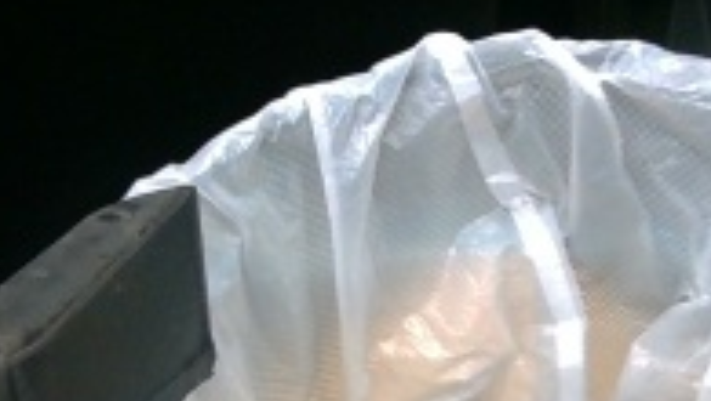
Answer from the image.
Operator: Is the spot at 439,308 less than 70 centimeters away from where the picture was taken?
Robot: yep
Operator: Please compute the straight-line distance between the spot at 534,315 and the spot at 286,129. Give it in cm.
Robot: ~11.7 centimeters
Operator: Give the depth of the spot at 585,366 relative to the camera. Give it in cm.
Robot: ~29.5 centimeters
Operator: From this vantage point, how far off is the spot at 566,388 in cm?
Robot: ~29.6 centimeters
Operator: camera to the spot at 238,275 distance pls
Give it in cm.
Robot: ~28.6 centimeters
